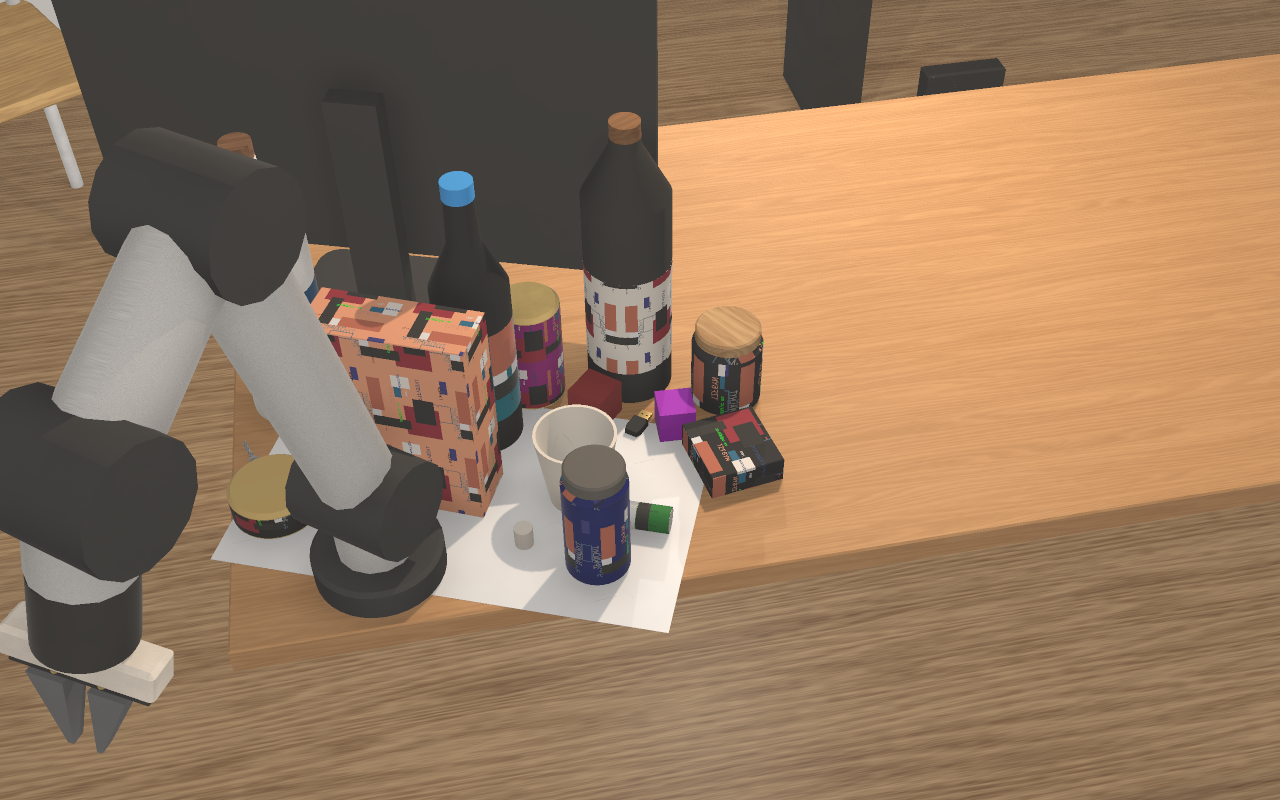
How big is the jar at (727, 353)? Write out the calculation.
Physical size ~ 10.6 cm
Edge pixels: (727, 306), (727, 411)
Size in the image = 411 - 306 = 105 px
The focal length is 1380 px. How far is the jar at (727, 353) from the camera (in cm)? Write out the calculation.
Depth = focal length * physical size / size in the image = 1380 * 10.6 / 105 = 139.3 cm
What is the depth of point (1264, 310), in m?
1.52
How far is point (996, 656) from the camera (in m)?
2.21
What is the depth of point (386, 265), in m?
1.46
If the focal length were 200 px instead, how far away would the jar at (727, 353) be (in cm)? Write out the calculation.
Depth = focal length * physical size / size in the image = 200 * 10.6 / 105 = 20.2 cm
